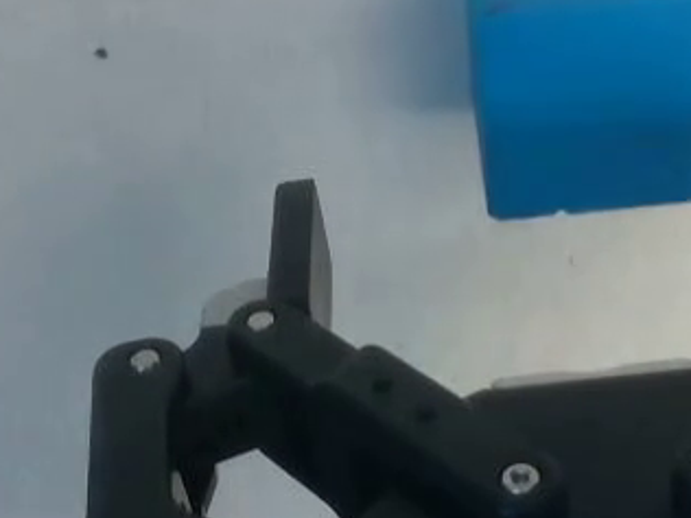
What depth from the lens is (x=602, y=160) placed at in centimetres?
27.9

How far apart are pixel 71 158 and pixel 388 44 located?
8.5 centimetres

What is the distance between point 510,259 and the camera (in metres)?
0.35

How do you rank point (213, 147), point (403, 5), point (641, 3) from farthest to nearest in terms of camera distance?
point (213, 147)
point (403, 5)
point (641, 3)

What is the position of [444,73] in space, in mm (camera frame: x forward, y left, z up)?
(322, -24, 44)

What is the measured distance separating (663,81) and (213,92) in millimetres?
112

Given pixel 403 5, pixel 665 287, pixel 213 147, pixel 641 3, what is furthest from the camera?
pixel 665 287

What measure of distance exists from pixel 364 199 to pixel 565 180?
0.244 feet

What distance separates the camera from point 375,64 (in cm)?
32.1

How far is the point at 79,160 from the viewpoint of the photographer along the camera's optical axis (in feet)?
1.11

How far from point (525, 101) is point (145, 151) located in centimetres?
10.8

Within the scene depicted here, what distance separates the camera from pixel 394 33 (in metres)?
0.32

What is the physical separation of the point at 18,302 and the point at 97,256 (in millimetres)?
28

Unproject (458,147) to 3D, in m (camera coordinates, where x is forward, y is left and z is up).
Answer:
(0.334, -0.028, 0.028)

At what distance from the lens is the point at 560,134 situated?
0.903ft

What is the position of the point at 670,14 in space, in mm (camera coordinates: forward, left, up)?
(259, -62, 47)

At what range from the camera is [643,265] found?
0.35 metres

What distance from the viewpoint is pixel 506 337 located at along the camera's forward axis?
369mm

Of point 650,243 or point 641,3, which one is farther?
point 650,243

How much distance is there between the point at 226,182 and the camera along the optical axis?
0.34 m

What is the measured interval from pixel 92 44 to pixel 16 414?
12.2 cm

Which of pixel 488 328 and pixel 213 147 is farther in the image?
pixel 488 328

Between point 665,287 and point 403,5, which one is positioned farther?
point 665,287
